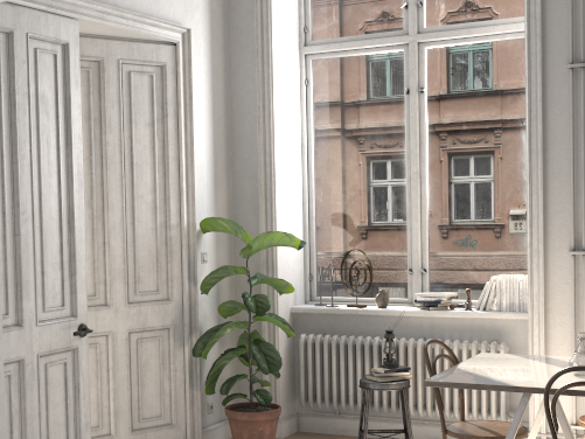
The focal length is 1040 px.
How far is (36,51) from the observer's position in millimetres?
5720

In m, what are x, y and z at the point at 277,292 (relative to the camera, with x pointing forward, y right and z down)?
(7.54, -0.11, 0.53)

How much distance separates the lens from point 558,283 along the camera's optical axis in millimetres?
6703

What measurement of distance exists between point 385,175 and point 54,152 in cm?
276

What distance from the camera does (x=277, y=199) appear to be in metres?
7.56

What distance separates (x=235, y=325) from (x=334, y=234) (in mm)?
1271

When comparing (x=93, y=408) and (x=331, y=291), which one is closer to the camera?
(x=93, y=408)

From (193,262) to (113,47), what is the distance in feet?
5.07

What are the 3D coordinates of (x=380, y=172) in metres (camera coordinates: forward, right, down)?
(7.74, 0.64, -0.35)

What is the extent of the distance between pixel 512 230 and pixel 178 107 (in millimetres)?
2461

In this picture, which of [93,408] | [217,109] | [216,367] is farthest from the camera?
[217,109]

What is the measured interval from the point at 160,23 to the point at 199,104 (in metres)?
0.71

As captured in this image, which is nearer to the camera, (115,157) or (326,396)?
(115,157)

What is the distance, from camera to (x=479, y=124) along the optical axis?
24.3 feet

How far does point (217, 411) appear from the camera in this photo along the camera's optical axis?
745 centimetres

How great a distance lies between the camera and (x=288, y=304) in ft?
25.3

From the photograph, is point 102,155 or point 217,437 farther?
point 217,437

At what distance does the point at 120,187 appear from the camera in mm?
6727

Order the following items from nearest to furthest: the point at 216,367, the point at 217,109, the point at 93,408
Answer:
the point at 93,408 → the point at 216,367 → the point at 217,109

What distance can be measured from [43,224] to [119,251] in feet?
3.36

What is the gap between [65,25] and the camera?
5.95 metres

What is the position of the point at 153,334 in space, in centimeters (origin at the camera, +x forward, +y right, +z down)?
(691, -94, 78)

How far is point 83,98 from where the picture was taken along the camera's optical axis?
259 inches
